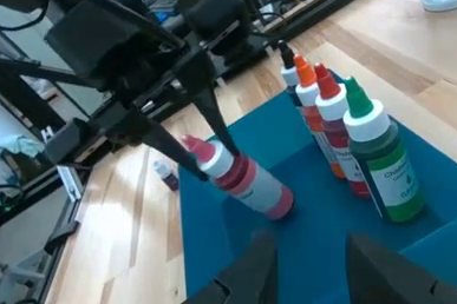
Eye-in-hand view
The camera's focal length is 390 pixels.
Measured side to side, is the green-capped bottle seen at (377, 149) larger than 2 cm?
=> Yes.
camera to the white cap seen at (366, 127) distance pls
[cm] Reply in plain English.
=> The white cap seen at (366, 127) lies at roughly 24.1 cm from the camera.
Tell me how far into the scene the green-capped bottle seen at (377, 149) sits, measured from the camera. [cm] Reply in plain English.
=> The depth at the green-capped bottle seen at (377, 149) is 24.7 cm.
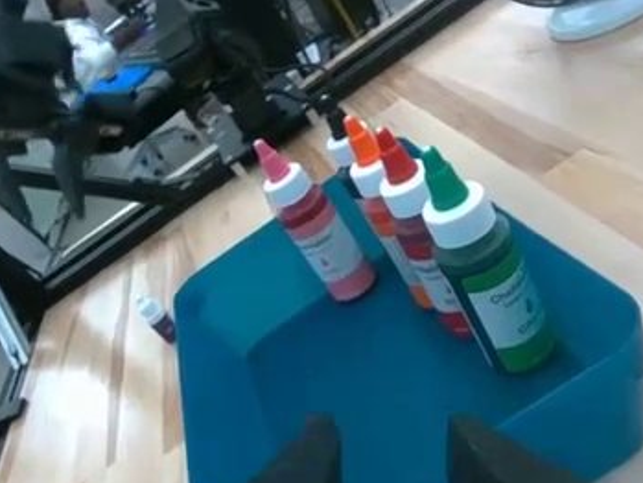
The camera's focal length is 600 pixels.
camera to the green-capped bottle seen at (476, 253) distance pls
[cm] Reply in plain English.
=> The green-capped bottle seen at (476, 253) lies at roughly 24.3 cm from the camera.
